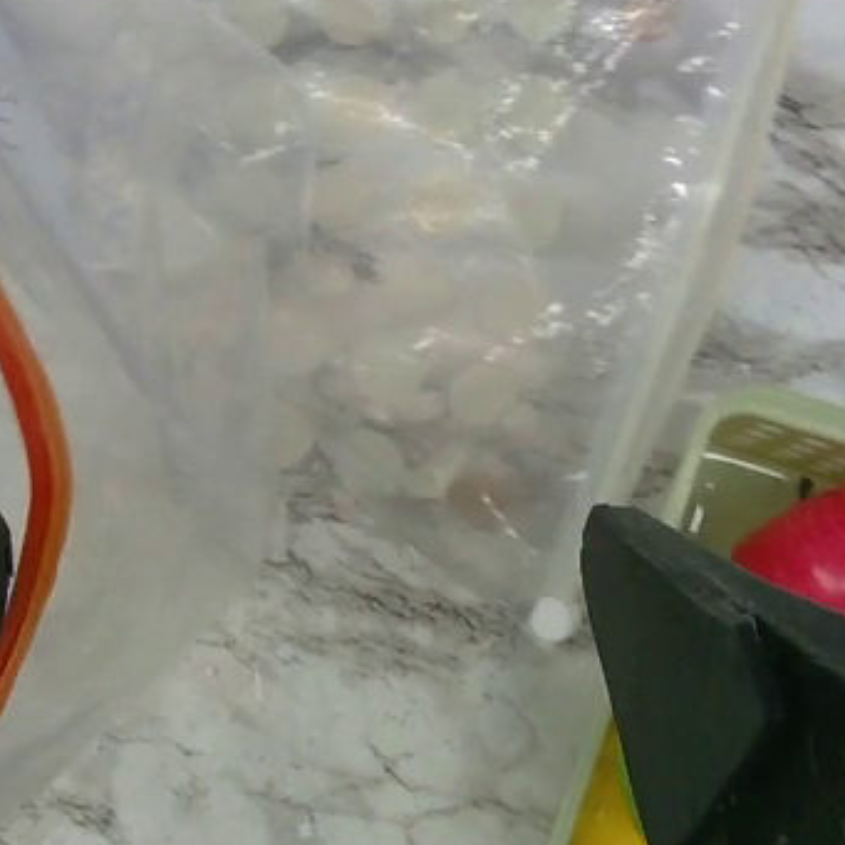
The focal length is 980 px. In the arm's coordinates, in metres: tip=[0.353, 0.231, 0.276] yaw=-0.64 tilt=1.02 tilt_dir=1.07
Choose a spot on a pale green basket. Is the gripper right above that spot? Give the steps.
Pale green basket: pixel (799, 434)
Going straight down, the gripper lands at: (452, 525)
Gap right in the image ≈ 0.117 m
Gap up in the image ≈ 0.026 m
Image right, in the arm's axes = (cos(yaw), sin(yaw)) = (cos(-0.64), sin(-0.64)) = (0.802, -0.597)
Image up, in the arm's axes = (-sin(yaw), cos(yaw)) = (0.597, 0.802)
Move = gap right · image right + gap up · image up = 0.117 · (0.802, -0.597) + 0.026 · (0.597, 0.802) = (0.109, -0.049) m
Goal = tip + move = (0.353, 0.231) + (0.109, -0.049) = (0.462, 0.182) m
Length of the move = √(0.109² + (-0.049)²) = 0.120 m
Lined up (within 0.02 m)? 0.120 ≥ 0.02, so no
